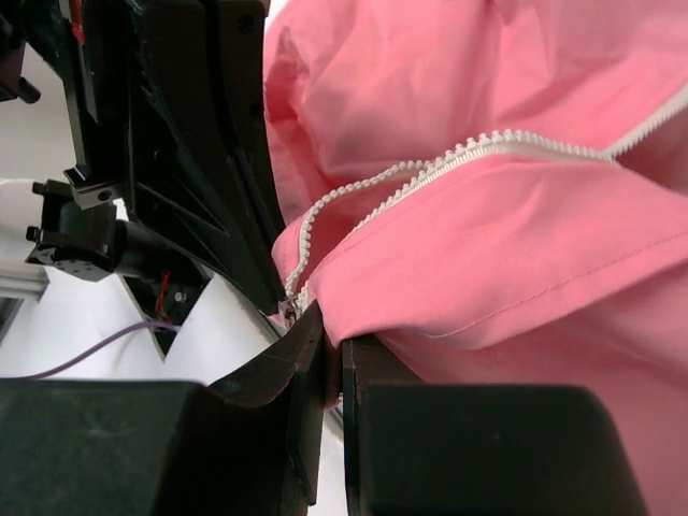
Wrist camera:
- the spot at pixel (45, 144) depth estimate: 63.8cm
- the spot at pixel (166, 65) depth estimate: 14.4cm
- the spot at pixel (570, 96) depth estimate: 26.8cm
